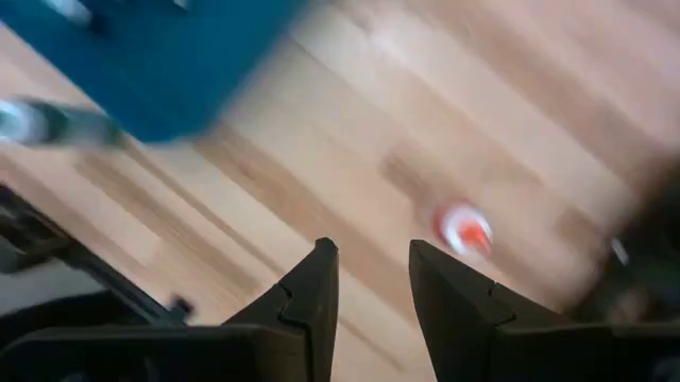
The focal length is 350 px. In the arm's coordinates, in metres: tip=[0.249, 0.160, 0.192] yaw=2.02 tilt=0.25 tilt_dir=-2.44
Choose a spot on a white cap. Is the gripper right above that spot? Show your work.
White cap: at (22, 120)
Where the gripper would land: (368, 188)
Gap right in the image ≈ -0.229 m
Gap up in the image ≈ 0.052 m
Image right, in the arm's axes = (cos(yaw), sin(yaw)) = (cos(2.02), sin(2.02)) = (-0.434, 0.901)
Image up, in the arm's axes = (-sin(yaw), cos(yaw)) = (-0.901, -0.434)
Move = gap right · image right + gap up · image up = -0.229 · (-0.434, 0.901) + 0.052 · (-0.901, -0.434) = (0.053, -0.229) m
New position = tip + move = (0.249, 0.160) + (0.053, -0.229) = (0.302, -0.069) m
Distance to move = √(0.053² + (-0.229)²) = 0.235 m
Lined up (within 0.02 m)? 0.235 ≥ 0.02, so no
